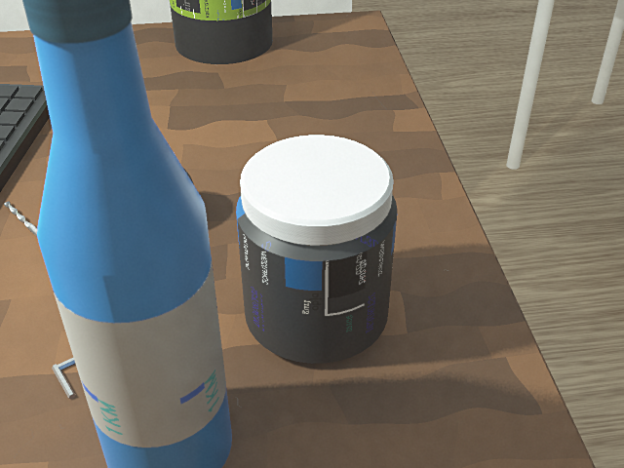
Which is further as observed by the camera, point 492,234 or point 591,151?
point 591,151

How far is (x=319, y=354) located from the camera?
39.1 centimetres

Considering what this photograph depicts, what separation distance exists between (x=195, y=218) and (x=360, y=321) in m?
0.14

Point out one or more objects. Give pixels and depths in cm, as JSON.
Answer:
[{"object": "jar", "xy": [316, 247], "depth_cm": 35.0}]

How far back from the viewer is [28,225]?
1.596 feet

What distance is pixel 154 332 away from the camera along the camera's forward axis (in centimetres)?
27.5

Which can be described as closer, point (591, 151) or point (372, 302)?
point (372, 302)

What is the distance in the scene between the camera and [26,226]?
1.596 feet

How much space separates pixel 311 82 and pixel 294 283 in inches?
12.26

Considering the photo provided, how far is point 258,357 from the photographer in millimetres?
406

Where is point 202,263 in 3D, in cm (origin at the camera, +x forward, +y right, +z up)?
(27.9, -4.0, -1.1)

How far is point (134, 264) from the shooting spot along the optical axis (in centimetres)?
25.4

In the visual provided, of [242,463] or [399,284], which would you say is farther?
[399,284]

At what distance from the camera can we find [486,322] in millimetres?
425

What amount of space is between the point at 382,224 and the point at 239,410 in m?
0.12

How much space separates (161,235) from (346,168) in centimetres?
13.7

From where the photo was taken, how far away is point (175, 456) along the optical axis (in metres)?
0.33

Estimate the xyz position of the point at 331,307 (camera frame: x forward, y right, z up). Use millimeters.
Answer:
(370, 10, -36)
